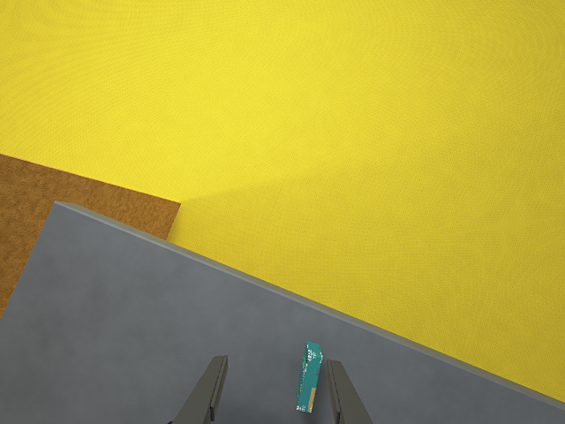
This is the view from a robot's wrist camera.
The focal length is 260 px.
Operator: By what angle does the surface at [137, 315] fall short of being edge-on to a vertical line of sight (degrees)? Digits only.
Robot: 90
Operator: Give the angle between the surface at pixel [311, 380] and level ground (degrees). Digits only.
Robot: 0
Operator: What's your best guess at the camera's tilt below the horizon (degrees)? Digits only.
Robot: 86
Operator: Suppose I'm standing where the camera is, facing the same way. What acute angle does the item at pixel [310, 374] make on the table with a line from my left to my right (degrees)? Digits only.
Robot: 77
